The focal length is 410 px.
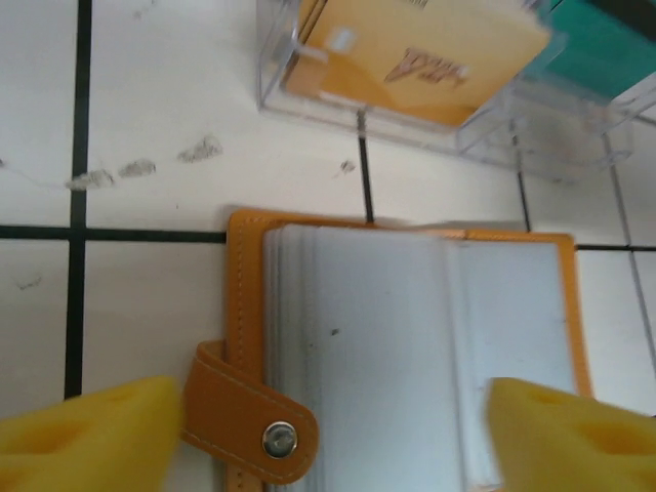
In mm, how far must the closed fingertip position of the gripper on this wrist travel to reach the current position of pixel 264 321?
40

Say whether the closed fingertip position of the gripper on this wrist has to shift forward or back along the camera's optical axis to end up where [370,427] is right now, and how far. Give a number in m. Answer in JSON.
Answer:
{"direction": "forward", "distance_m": 0.036}

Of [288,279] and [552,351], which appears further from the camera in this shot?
[552,351]

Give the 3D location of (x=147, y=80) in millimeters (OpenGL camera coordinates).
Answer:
(-57, 54, -129)

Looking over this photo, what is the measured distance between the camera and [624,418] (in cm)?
7.1

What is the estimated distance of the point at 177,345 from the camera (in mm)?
118

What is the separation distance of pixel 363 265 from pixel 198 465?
0.079 meters

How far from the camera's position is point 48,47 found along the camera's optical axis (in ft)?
0.384

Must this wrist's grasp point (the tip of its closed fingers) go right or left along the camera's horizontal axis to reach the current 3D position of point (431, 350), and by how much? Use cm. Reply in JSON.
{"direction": "right", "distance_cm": 3.7}

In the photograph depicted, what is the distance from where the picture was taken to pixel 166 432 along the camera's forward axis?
0.091 meters

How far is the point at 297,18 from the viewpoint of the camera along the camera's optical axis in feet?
0.415

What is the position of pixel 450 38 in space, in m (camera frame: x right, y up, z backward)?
(0.044, 0.073, -0.141)

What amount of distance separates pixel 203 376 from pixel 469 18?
140 mm

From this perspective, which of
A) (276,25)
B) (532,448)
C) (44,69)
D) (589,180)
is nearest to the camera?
(532,448)

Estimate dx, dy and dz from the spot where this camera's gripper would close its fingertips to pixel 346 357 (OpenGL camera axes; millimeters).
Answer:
(5, -1, -37)

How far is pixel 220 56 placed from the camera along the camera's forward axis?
0.143m

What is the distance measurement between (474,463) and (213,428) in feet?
0.321

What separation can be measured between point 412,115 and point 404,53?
34mm

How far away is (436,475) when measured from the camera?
137 millimetres

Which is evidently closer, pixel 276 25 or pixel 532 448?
pixel 532 448

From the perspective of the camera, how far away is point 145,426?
8.1cm

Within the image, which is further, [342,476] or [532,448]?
[342,476]

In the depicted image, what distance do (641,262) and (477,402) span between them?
0.185m

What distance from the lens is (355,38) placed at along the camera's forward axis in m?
0.134

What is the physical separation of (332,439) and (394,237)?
0.236 ft

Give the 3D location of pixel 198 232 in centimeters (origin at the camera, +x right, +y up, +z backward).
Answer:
(-4.0, 0.5, -12.8)

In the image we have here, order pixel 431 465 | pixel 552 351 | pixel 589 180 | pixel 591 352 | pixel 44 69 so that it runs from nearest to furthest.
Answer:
pixel 44 69 → pixel 431 465 → pixel 552 351 → pixel 591 352 → pixel 589 180
